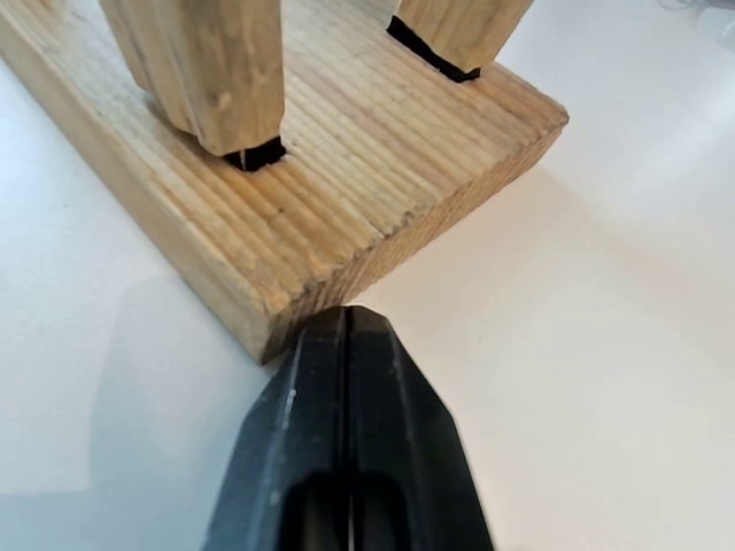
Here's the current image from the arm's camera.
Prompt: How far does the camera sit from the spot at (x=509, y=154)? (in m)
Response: 0.120 m.

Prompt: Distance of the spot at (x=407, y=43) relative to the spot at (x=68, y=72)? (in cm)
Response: 11.8 cm.

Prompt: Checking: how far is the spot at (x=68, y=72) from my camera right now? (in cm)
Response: 9.6 cm.

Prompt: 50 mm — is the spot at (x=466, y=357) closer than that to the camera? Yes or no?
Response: No.

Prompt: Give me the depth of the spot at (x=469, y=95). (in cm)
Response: 13.5 cm.

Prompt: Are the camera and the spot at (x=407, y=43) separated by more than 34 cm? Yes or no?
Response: No.

